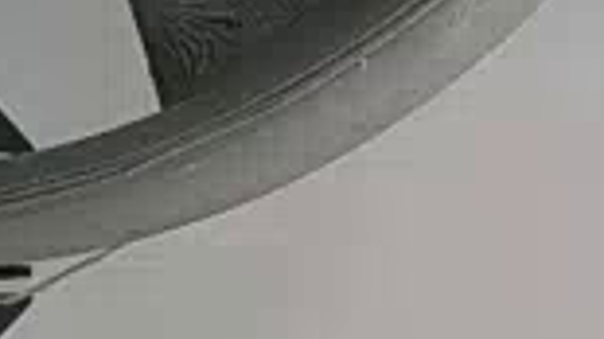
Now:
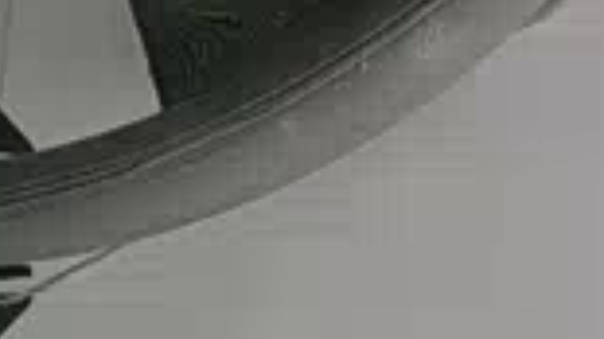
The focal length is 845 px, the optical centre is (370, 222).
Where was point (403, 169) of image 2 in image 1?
out of view
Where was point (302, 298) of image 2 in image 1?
out of view
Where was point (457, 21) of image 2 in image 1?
moved
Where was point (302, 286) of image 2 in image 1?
out of view
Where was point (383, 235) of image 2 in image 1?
out of view
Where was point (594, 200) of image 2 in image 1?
out of view
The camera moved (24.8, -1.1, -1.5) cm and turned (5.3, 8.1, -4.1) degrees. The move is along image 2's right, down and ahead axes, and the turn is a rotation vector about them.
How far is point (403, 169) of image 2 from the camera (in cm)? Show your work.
Same point in image 1: out of view, so can't triangulate
Depth by eye ≈ 34.6 cm
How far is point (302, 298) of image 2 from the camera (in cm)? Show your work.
Same point in image 1: out of view, so can't triangulate
Depth by eye ≈ 35.0 cm
